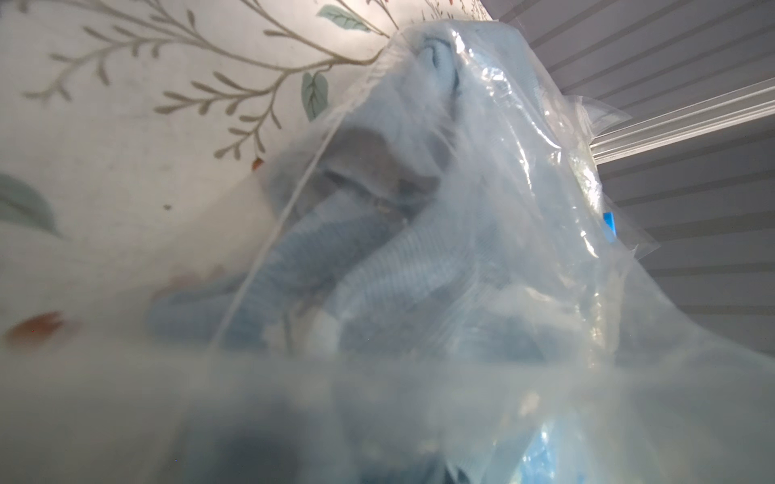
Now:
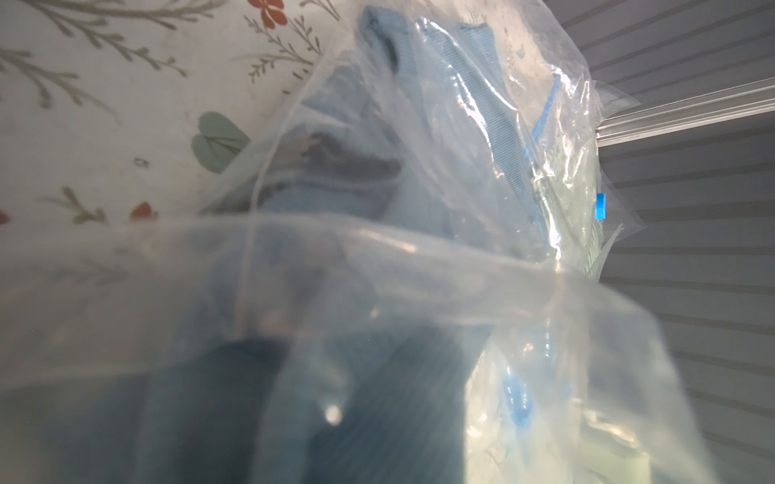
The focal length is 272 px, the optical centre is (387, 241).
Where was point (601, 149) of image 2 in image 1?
[599, 167]
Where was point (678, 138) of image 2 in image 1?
[678, 149]
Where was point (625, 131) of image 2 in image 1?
[620, 146]
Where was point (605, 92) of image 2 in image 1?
[593, 108]
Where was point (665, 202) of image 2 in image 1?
[676, 218]
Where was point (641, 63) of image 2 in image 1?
[628, 73]
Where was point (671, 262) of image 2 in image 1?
[696, 284]
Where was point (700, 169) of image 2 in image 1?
[709, 179]
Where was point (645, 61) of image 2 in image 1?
[633, 71]
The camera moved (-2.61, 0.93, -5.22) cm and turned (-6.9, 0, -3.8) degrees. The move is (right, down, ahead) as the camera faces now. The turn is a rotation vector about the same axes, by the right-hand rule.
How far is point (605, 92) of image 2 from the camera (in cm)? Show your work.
In image 1: (593, 108)
Lens distortion: small, but non-square pixels can throw off triangulation
Depth by eye ≈ 45.9 cm
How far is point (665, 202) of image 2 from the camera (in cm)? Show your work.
In image 1: (676, 218)
Lens distortion: small
With the camera's turn undone = (676, 218) rotated by (6.9, 0, 3.8) degrees = (682, 204)
Disparity in x = 682 − 665 = 17 px
Pixels from centre = 682 − 387 = 295 px
Depth = (focal length × move right − pixels from centre × move ahead) / disparity = (272 × (-2.61) − 295 × (-5.22)) / 17 = (-709.92 − (-1539.9)) / 17 = 829.98 / 17 = 48.8 cm
